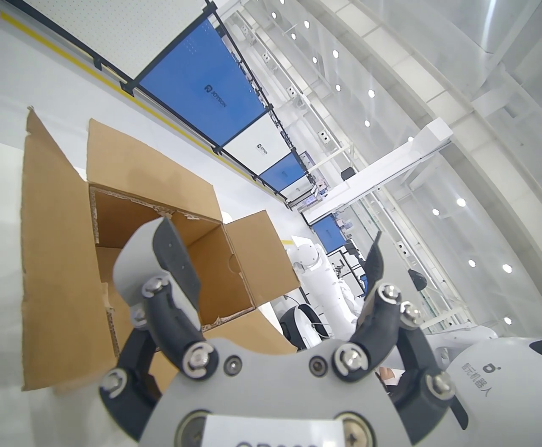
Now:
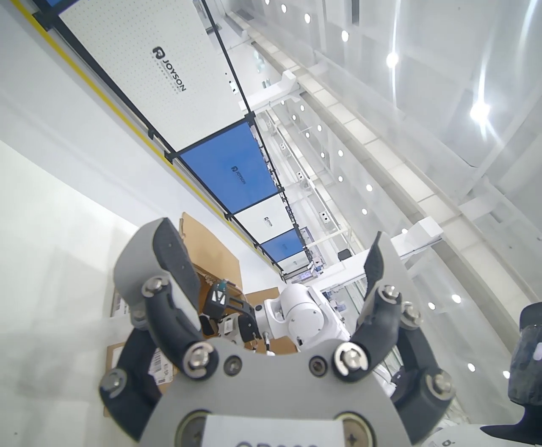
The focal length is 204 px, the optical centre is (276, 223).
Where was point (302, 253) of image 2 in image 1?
[304, 178]
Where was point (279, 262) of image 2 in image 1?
[282, 191]
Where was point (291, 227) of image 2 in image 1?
[288, 151]
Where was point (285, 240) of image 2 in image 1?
[283, 167]
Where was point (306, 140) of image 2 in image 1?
[293, 44]
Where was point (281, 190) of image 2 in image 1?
[270, 109]
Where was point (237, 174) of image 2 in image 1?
[213, 95]
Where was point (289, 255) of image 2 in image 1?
[291, 182]
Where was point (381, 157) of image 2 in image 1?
[384, 51]
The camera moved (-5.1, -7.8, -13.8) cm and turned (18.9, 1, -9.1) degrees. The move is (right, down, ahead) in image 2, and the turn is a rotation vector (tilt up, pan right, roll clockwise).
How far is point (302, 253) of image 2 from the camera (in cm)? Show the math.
Same point in image 1: (304, 178)
Lens distortion: small
Corrected for the turn = (304, 178) rotated by (-18.9, -1, 9.1) degrees = (301, 250)
Shift in y = 250 - 253 = -3 px, too small to triangulate
Depth ~ 563.2 cm
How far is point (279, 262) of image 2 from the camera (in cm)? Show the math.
Same point in image 1: (282, 191)
Lens distortion: small
Corrected for the turn = (282, 191) rotated by (-18.9, -1, 9.1) degrees = (278, 260)
Shift in y = 260 - 262 = -2 px, too small to triangulate
Depth ~ 570.3 cm
